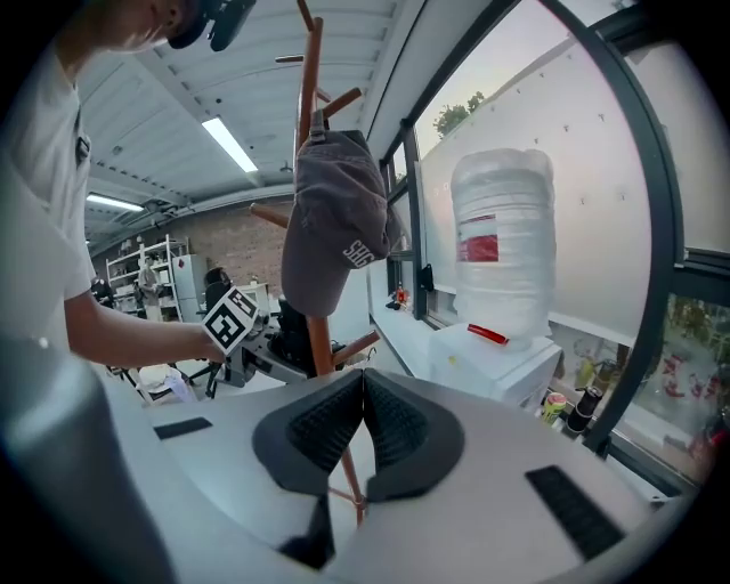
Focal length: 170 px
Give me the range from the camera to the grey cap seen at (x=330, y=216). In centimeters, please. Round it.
17cm
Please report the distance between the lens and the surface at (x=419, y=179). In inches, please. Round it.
61in
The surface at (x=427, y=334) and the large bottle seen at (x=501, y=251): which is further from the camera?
the surface at (x=427, y=334)
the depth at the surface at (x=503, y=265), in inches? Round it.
12in
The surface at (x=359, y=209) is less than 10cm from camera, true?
no
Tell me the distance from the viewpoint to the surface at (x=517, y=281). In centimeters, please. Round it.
29cm
